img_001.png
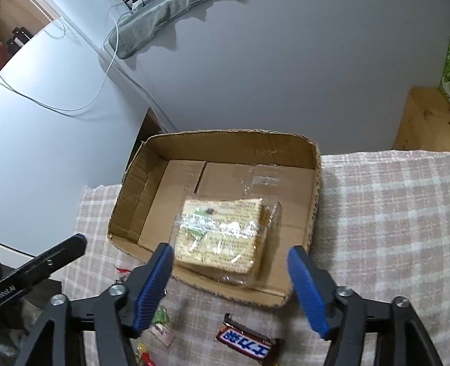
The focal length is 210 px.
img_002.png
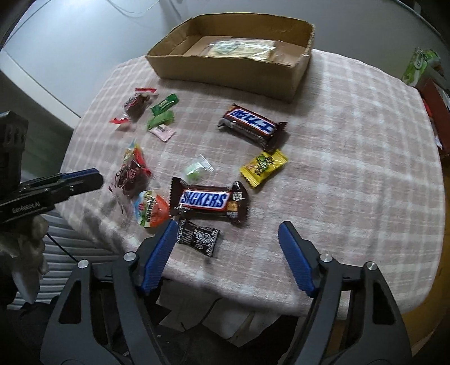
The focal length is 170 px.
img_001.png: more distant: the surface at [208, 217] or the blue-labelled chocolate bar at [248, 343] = The surface at [208, 217].
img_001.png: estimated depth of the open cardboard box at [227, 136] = 25.5cm.
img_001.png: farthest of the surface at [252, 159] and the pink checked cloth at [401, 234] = The surface at [252, 159].
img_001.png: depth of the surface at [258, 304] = 15.1cm.
